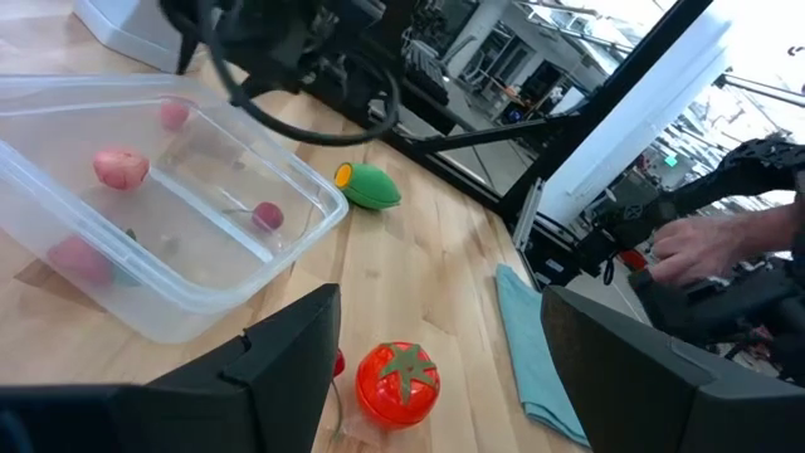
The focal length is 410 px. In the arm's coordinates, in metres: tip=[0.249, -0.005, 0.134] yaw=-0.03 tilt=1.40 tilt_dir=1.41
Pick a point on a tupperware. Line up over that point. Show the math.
Tupperware: pixel (165, 239)
Going straight down, the gripper lands: below the picture
Gap right in the picture: about -0.100 m
Gap up in the picture: about 0.155 m
Picture right, in the arm's axes = (cos(yaw), sin(yaw)) = (cos(-0.03), sin(-0.03)) = (1.000, -0.030)
Picture up, in the arm's axes = (-sin(yaw), cos(yaw)) = (0.030, 1.000)
Move = gap right * picture right + gap up * picture up = -0.100 * (1.000, -0.030) + 0.155 * (0.030, 1.000) = (-0.095, 0.158) m
New position = tip + move = (0.249, -0.005) + (-0.095, 0.158) = (0.154, 0.153) m
Length of the move = sqrt((-0.095)^2 + 0.158^2) = 0.184 m
Already lined up (within 0.02 m)? 0.184 >= 0.02, so no
